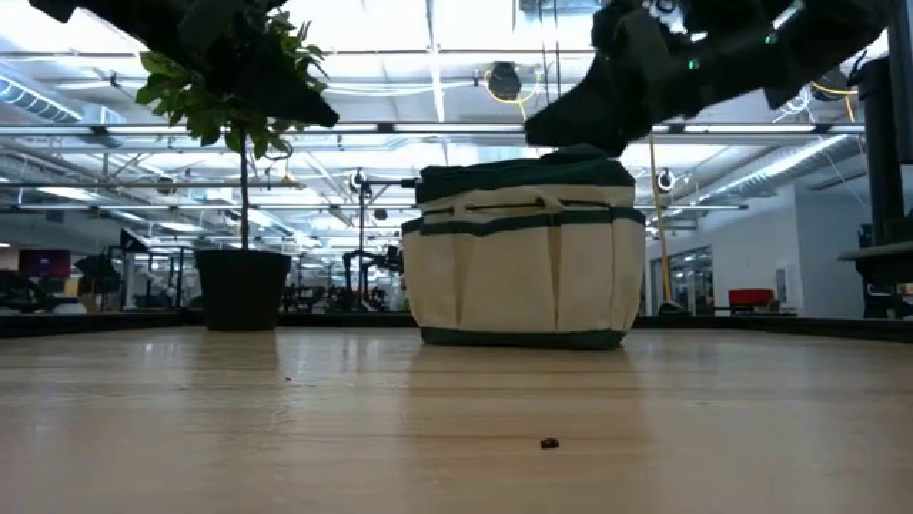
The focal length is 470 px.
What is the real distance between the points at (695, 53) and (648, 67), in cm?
9.0
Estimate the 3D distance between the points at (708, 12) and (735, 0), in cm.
2.0
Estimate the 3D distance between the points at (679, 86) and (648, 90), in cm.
5.3
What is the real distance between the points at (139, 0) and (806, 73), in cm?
50.0
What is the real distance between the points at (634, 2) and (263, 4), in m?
0.285
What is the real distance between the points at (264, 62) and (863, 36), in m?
0.458
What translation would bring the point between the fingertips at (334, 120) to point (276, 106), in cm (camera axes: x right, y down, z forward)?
-3.7, -0.2, -2.9
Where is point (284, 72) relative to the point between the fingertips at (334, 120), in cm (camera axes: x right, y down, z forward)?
-3.1, -2.9, -3.0
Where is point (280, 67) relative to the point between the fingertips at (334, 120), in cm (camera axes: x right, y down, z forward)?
-3.3, -3.1, -3.2
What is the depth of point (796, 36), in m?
0.379
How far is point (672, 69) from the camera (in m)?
0.369
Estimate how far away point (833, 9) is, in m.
0.351
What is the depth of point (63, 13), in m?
0.344
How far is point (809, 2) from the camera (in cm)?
35.3
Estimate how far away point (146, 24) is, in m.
0.328
